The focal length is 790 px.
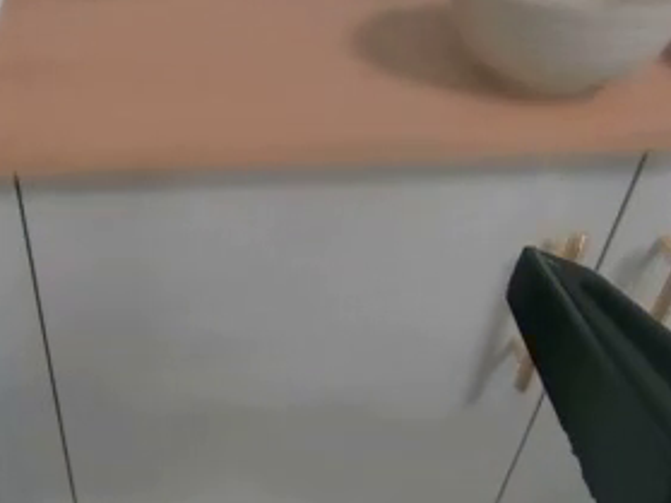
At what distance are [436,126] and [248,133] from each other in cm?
11.4

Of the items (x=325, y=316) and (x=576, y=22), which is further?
(x=325, y=316)

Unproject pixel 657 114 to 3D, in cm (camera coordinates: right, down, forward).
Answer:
(19.2, -8.2, 53.6)

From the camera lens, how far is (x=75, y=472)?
668 millimetres

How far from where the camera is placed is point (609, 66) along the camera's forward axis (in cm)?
50.7

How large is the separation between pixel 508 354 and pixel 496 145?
0.21m

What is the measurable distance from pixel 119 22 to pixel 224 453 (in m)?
0.38

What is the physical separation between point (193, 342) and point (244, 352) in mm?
41

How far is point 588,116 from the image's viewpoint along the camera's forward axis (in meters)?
0.53

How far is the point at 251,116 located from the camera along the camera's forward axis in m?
0.49

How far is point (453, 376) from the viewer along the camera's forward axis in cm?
66.5

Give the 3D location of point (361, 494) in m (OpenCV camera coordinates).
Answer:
(0.025, 0.236, 0.764)

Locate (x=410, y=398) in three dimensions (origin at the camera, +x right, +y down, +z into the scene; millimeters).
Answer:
(60, 124, 675)

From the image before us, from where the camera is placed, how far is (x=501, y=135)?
50.2 centimetres

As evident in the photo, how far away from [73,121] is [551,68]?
0.29 m

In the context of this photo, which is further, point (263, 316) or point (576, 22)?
point (263, 316)

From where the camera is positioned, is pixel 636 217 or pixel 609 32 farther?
pixel 636 217

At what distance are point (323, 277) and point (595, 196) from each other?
184mm

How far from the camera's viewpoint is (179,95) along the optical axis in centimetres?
50.9

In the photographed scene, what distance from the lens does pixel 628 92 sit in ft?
1.82

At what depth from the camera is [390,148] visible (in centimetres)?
48.8
